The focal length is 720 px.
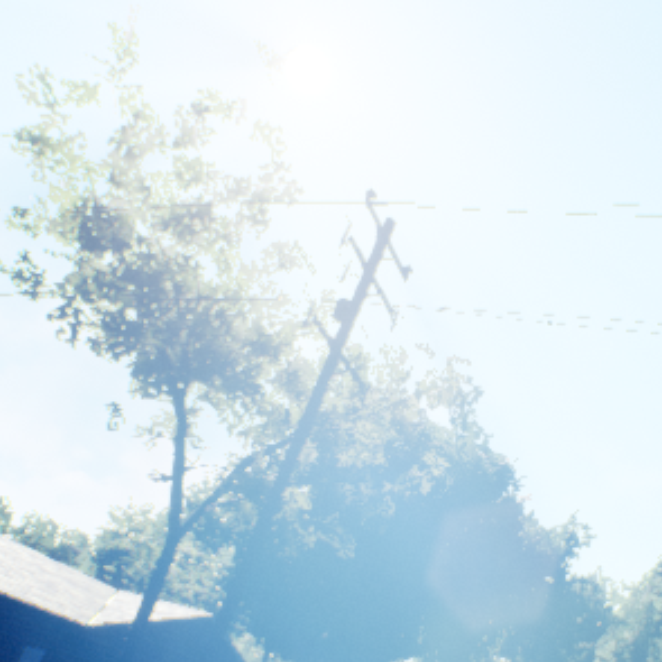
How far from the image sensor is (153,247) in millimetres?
27354

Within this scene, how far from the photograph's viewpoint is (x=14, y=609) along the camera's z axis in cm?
2973

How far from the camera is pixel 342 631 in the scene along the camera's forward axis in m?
47.0

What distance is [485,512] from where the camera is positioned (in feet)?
159

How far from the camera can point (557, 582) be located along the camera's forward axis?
49.7 metres

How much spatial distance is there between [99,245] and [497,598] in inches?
1525

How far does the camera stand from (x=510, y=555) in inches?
1905

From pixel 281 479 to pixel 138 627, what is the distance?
458 inches

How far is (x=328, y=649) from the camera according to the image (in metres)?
47.8

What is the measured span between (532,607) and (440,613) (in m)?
7.15

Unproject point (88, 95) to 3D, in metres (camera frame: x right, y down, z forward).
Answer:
(-6.68, -6.38, 24.06)

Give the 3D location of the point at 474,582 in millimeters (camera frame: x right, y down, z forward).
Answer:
(10654, 18893, 49735)

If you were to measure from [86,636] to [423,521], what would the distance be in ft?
75.0

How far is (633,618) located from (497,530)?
14978 millimetres

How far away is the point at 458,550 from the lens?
4701 centimetres

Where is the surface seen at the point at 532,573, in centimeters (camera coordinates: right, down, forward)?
(1432, 1741, 4707)

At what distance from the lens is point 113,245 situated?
25111 millimetres

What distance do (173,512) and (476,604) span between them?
113ft
